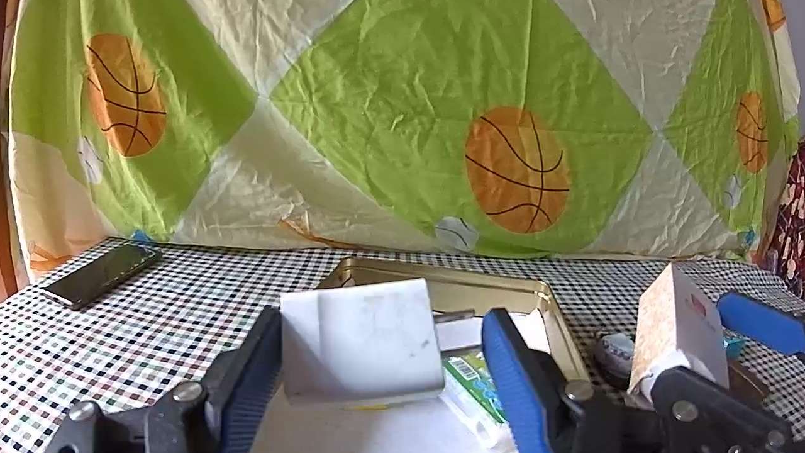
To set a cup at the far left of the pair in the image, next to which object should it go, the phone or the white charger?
the phone
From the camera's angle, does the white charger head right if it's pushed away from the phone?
yes
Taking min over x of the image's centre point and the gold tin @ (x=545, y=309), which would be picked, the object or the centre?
the centre
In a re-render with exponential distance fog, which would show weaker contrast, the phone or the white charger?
the phone
